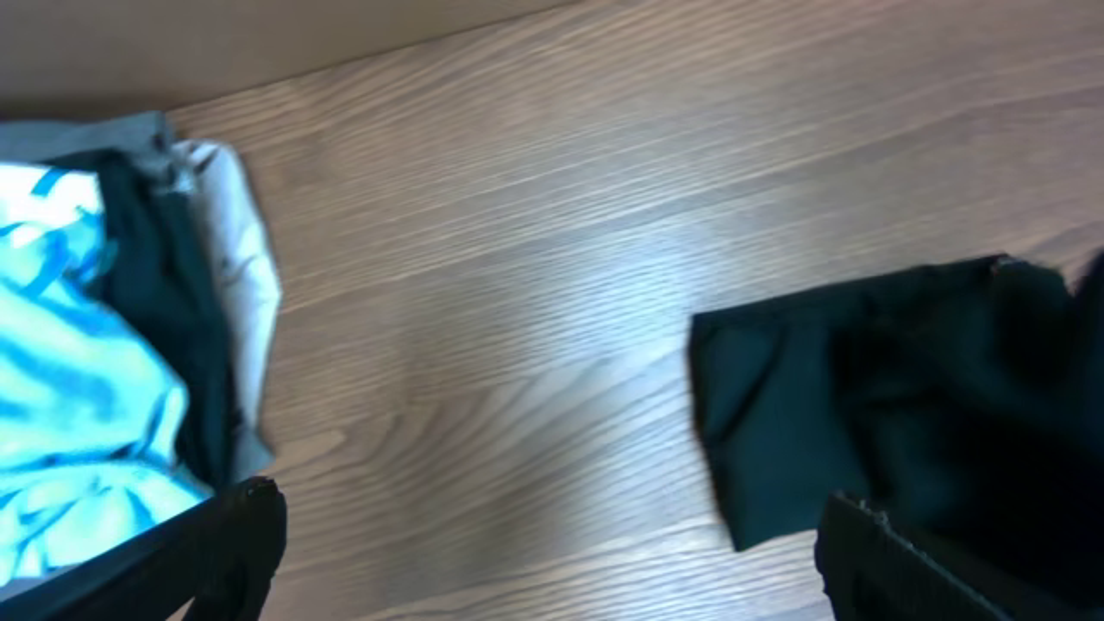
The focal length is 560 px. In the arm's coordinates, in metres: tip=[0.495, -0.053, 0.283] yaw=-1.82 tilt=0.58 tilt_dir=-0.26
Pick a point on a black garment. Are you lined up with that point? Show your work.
Black garment: at (156, 285)
Spot straight below the gripper: (547, 412)
Error right in the picture ≈ -0.210 m
Error up in the picture ≈ 0.068 m
Picture right, in the arm's axes = (cos(yaw), sin(yaw)) = (cos(-1.82), sin(-1.82)) = (-0.247, -0.969)
Picture up, in the arm's axes = (-sin(yaw), cos(yaw)) = (0.969, -0.247)
Move = error right × picture right + error up × picture up = -0.210 × (-0.247, -0.969) + 0.068 × (0.969, -0.247) = (0.118, 0.187) m
Target = tip + move = (0.495, -0.053) + (0.118, 0.187) = (0.613, 0.134) m
Distance to move = √(0.118² + 0.187²) = 0.221 m
Lined up (within 0.02 m)? 0.221 ≥ 0.02, so no
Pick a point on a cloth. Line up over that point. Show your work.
Cloth: at (94, 399)
Spot straight below the gripper: (547, 412)
Error right in the picture ≈ -0.208 m
Error up in the picture ≈ 0.010 m
Picture right, in the arm's axes = (cos(yaw), sin(yaw)) = (cos(-1.82), sin(-1.82)) = (-0.247, -0.969)
Picture up, in the arm's axes = (-sin(yaw), cos(yaw)) = (0.969, -0.247)
Move = error right × picture right + error up × picture up = -0.208 × (-0.247, -0.969) + 0.010 × (0.969, -0.247) = (0.061, 0.199) m
Target = tip + move = (0.495, -0.053) + (0.061, 0.199) = (0.556, 0.146) m
Distance to move = √(0.061² + 0.199²) = 0.208 m
Lined up to begin with (within 0.02 m)? 0.208 ≥ 0.02, so no
